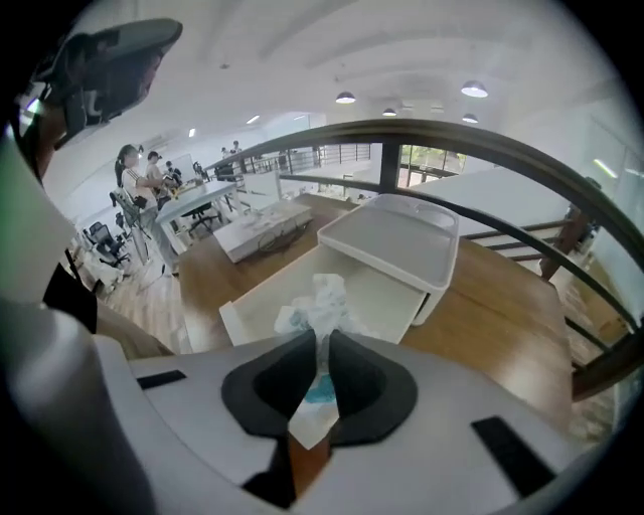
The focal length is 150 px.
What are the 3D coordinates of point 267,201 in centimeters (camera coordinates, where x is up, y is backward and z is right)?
(34.3, -90.6, -35.9)

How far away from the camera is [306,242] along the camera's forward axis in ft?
1.332

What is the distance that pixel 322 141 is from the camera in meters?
0.553

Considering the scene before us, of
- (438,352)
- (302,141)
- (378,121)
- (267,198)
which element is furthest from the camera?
(267,198)

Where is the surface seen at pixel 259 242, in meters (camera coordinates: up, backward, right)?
(0.034, -0.399, -0.177)

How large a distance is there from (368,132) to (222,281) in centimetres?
61.9

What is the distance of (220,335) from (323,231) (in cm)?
26.2

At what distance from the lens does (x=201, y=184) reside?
1297 mm

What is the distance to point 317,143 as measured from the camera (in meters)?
0.575

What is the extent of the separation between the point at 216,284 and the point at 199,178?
5.616 ft

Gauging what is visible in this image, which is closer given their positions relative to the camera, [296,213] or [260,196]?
[296,213]

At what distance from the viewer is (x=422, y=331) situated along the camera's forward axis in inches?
7.69

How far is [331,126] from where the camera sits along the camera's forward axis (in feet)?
1.571

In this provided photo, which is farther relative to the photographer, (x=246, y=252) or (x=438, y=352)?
(x=246, y=252)

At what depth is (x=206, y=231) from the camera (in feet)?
7.947

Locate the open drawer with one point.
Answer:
[386,293]

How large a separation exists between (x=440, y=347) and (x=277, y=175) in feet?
2.922

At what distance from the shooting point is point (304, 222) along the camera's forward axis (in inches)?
18.98
